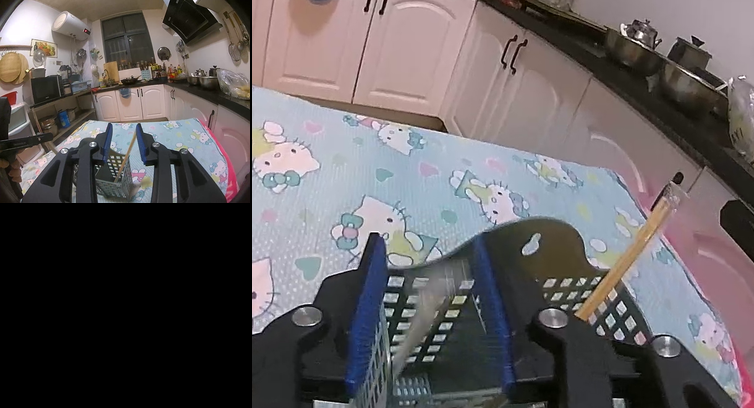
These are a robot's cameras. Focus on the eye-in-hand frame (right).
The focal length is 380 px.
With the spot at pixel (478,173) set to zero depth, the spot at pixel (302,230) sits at -0.219 metres.
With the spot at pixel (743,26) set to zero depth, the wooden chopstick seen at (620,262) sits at -0.708 metres.
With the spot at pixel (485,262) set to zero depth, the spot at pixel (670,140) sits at 0.575 metres.
